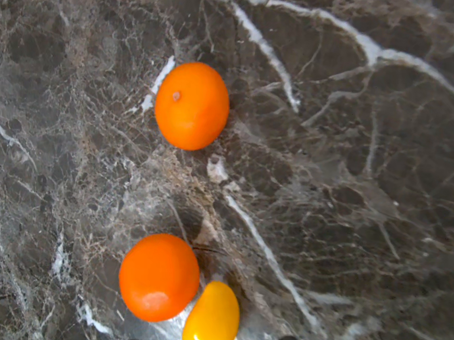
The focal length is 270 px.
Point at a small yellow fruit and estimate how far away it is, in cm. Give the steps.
Pixel: (210, 330)
Edge pixels: (190, 313), (235, 335)
Apparent span = sqrt((235 - 190)^2 + (335 - 313)^2) = 50 px
Physical span: about 2.5 cm
Depth = focal length * physical span / apparent span = 270 * 2.5 / 50 = 13.5 cm
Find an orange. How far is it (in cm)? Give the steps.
Pixel: (191, 98)
Edge pixels: (155, 106), (229, 106)
Apparent span = 229 - 155 = 74 px
Physical span: about 4.1 cm
Depth = focal length * physical span / apparent span = 270 * 4.1 / 74 = 15.0 cm
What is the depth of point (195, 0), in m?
0.183
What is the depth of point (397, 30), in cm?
14.2
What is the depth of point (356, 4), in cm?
15.0
